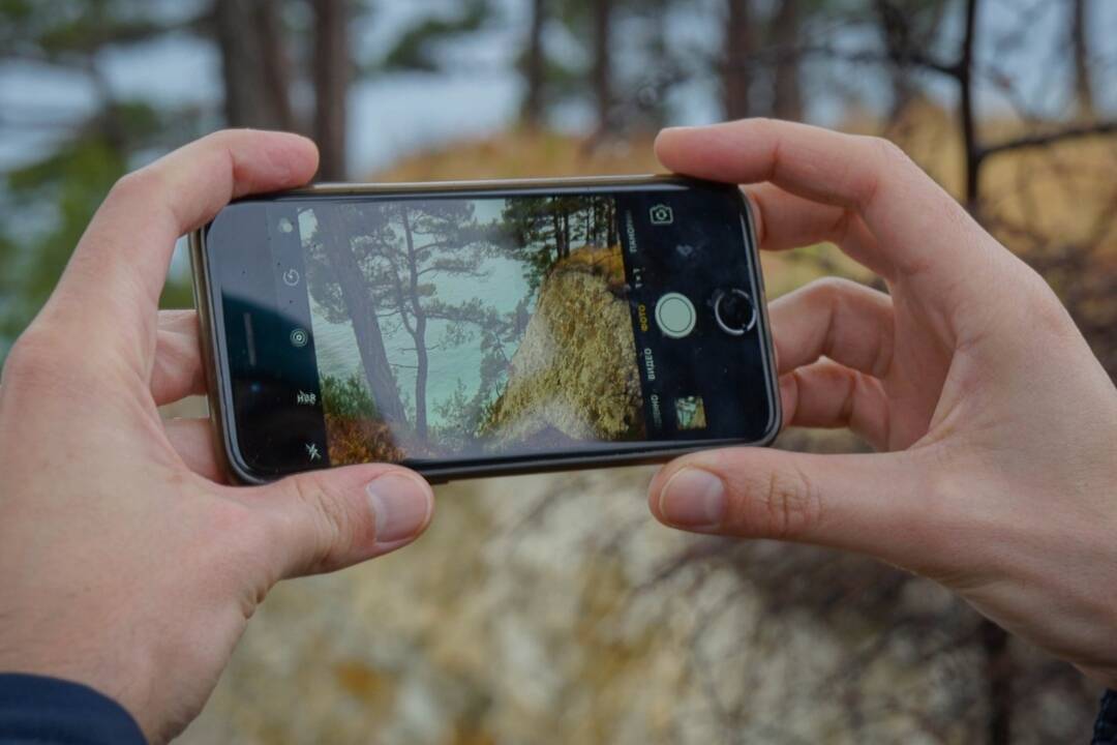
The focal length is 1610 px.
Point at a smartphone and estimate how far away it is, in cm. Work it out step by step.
Location: (486, 324)
Endpoints: (205, 333), (763, 320)
Size in pixels = √((763 - 205)² + (333 - 320)²) = 558 px
Actual size ≈ 13.8 cm
Depth = focal length × actual size / size in pixels = 1610 × 13.8 / 558 = 39.8 cm
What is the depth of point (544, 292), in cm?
40.2
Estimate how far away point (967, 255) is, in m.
0.376
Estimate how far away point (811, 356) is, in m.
0.451
